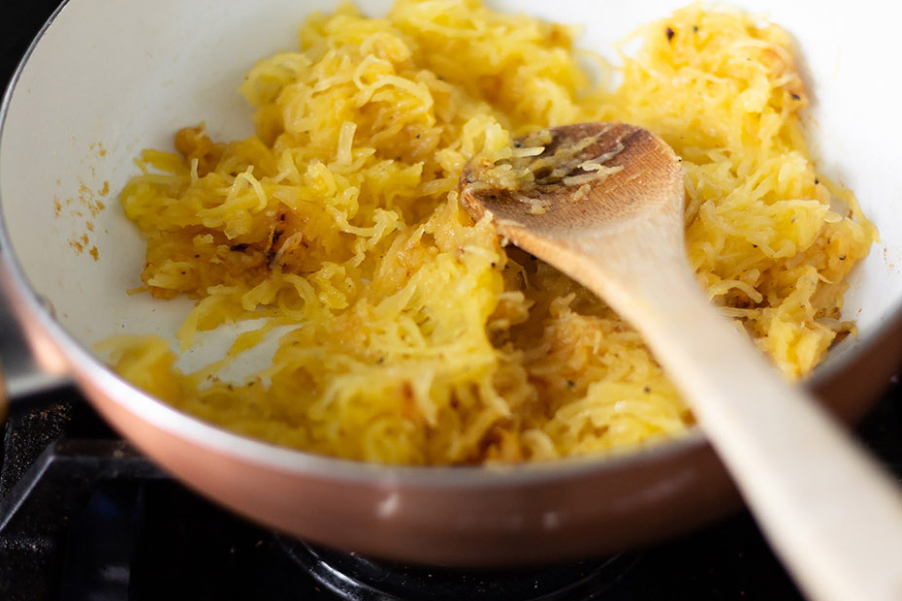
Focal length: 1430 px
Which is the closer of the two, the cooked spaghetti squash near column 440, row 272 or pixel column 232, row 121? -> The cooked spaghetti squash near column 440, row 272
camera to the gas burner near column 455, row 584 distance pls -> 361 millimetres
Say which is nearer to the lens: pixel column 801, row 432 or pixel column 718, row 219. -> Pixel column 801, row 432
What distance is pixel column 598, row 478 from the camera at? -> 275 millimetres
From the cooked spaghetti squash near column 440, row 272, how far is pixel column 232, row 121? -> 108 millimetres
